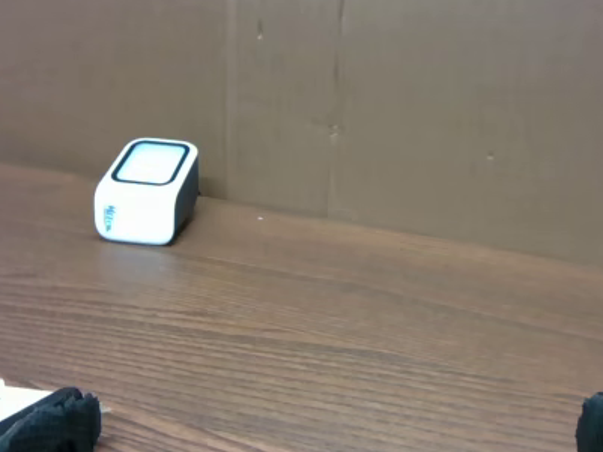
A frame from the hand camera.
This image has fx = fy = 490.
Prompt: If you measured straight from the surface at <346, 227> to the surface at <483, 392> with a ruler, what would you get? Round it.
Response: About 32 centimeters

Prompt: If you measured straight from the surface at <507, 128> to the surface at <248, 9> with a ruler, what would you get? Round it.
Response: About 34 centimeters

Prompt: If you measured straight from the surface at <96, 146> to the surface at <366, 278> with a ruler, what would you get? Round it.
Response: About 47 centimeters

Prompt: Check which of the surface at <366, 278> and the surface at <96, 146> is farther from the camera.
Response: The surface at <96, 146>

Prompt: Estimate depth: the surface at <507, 128>. Round it.
Response: About 55 centimeters

Prompt: distance from camera to the surface at <483, 392>? Round it.
Response: About 37 centimeters

